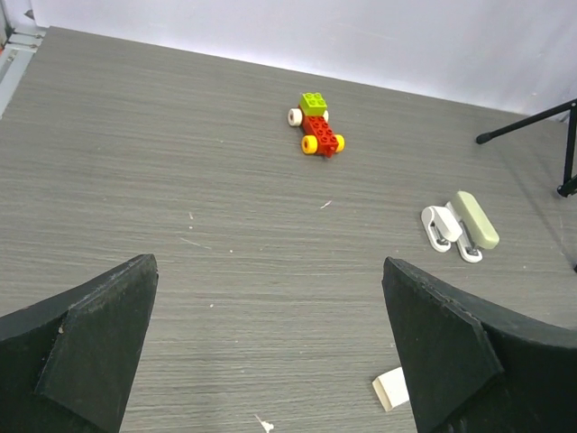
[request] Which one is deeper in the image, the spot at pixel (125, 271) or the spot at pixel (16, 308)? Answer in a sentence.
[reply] In this photo, of the spot at pixel (16, 308) and the spot at pixel (125, 271), the more distant one is the spot at pixel (16, 308).
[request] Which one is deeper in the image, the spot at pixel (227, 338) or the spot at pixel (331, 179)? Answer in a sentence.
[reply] In this photo, of the spot at pixel (331, 179) and the spot at pixel (227, 338), the more distant one is the spot at pixel (331, 179).
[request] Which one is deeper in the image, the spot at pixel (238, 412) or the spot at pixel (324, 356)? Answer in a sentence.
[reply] In this photo, of the spot at pixel (324, 356) and the spot at pixel (238, 412), the more distant one is the spot at pixel (324, 356).
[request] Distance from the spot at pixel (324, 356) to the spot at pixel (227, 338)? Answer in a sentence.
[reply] Going straight from the spot at pixel (227, 338) to the spot at pixel (324, 356) covers 10.2 centimeters.
